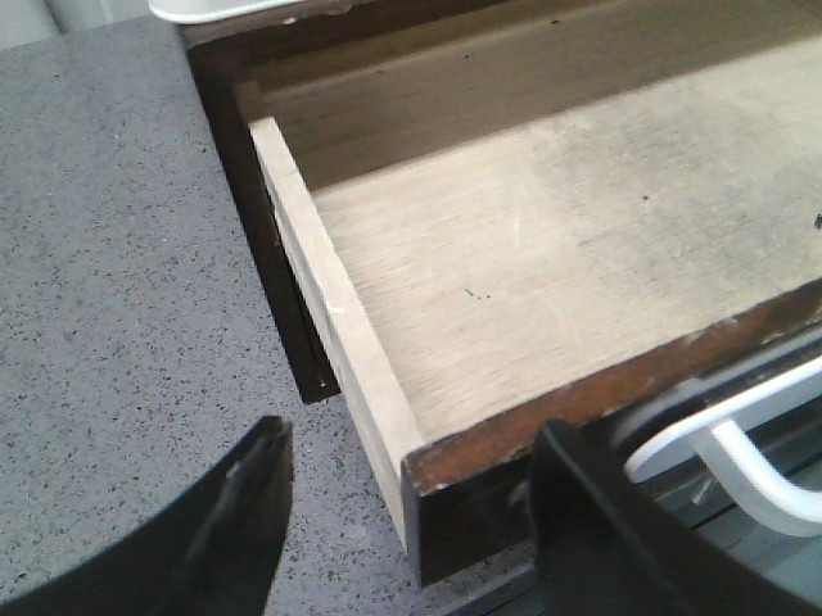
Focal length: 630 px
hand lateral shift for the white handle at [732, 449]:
right 7.8 centimetres
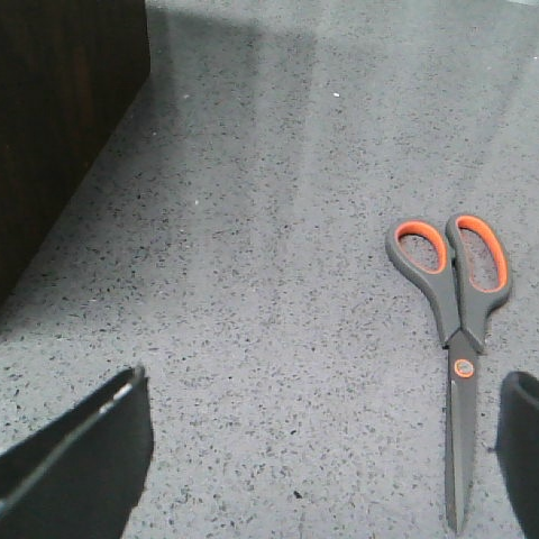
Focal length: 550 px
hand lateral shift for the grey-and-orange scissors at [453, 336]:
right 6.8 centimetres
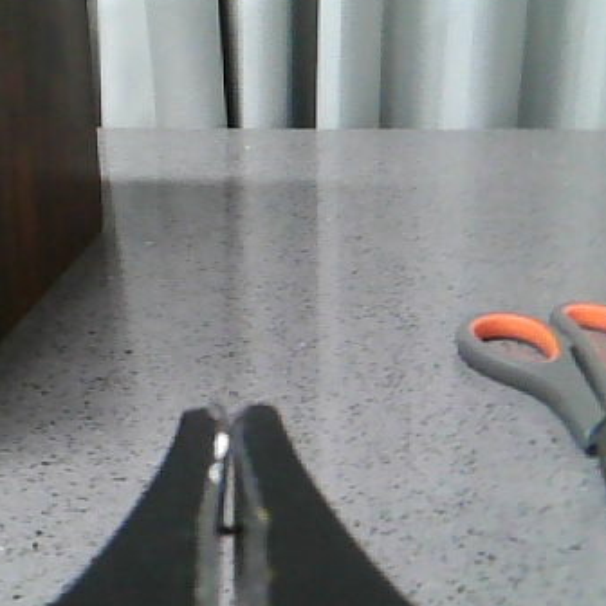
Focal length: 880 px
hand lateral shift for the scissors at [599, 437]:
right 12.2 centimetres
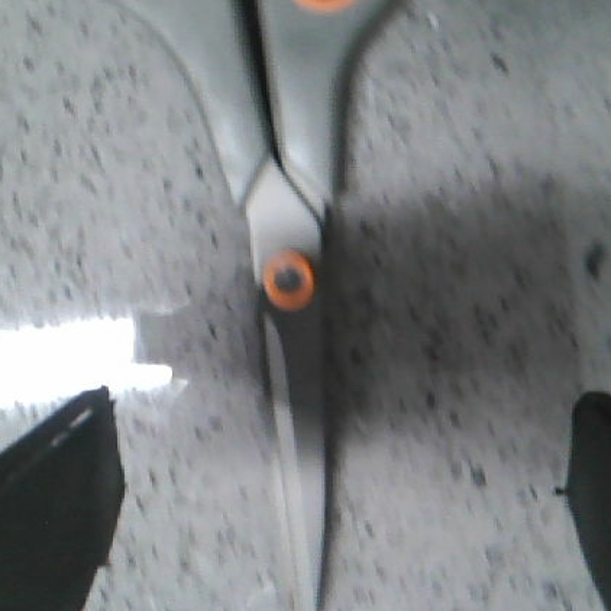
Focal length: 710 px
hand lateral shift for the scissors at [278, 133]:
left 1.6 centimetres
